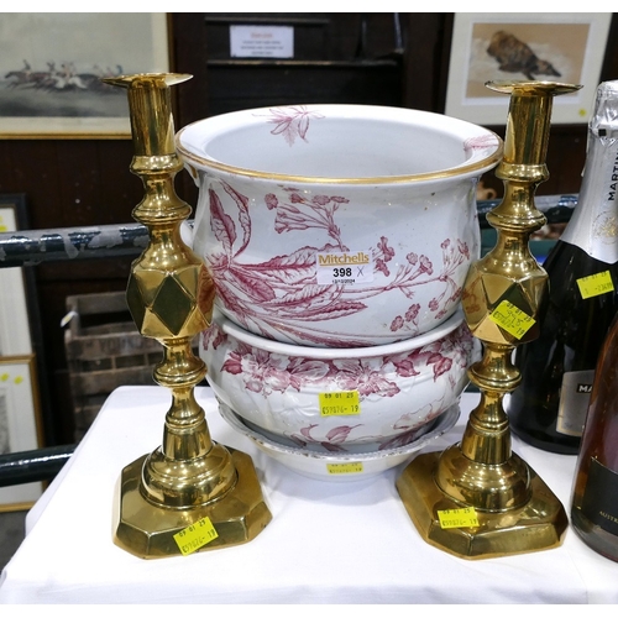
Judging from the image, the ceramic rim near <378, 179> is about 0.208m long.
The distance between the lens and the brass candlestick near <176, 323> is 0.669m.
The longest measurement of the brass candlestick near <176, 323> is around 0.340m.
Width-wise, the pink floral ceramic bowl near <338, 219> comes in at 0.186m.
